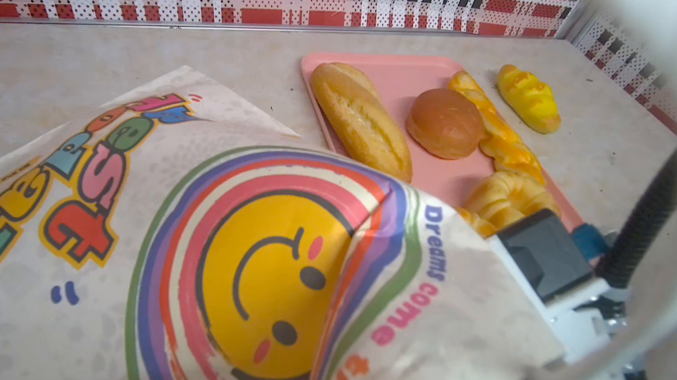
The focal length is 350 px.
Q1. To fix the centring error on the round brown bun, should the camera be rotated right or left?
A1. right

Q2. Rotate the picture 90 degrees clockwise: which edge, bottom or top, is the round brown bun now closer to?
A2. bottom

